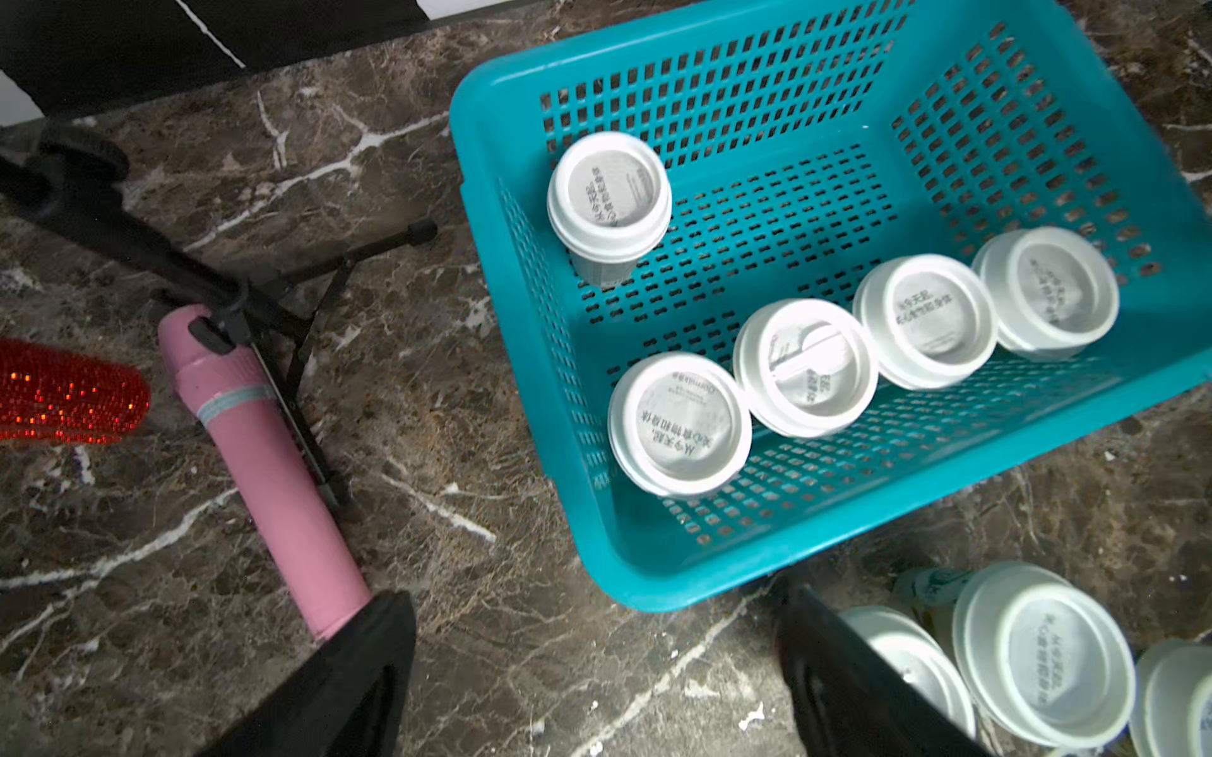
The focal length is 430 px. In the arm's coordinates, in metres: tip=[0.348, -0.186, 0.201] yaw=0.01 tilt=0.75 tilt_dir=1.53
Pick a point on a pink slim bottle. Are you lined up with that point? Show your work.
Pink slim bottle: pixel (263, 471)
Where the gripper would land, going straight down: (587, 559)
Offset right in the picture ≈ -0.183 m
Offset up in the picture ≈ 0.037 m
Picture right, in the arm's axes = (cos(yaw), sin(yaw)) = (cos(0.01), sin(0.01)) = (1.000, 0.010)
Picture up, in the arm's axes = (-sin(yaw), cos(yaw)) = (-0.010, 1.000)
Move = offset right × picture right + offset up × picture up = -0.183 × (1.000, 0.010) + 0.037 × (-0.010, 1.000) = (-0.183, 0.035) m
Target = tip + move = (0.348, -0.186) + (-0.183, 0.035) = (0.165, -0.151) m
Distance to move = √((-0.183)² + 0.035²) = 0.186 m
Lined up (within 0.02 m)? 0.186 ≥ 0.02, so no
